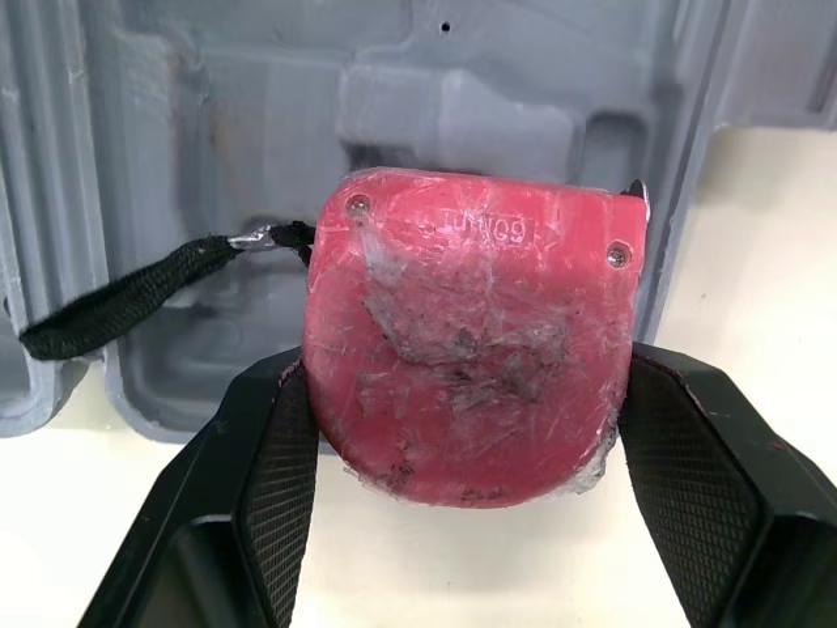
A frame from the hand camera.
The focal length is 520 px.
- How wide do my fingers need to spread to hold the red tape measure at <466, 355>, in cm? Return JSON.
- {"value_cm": 5.5}
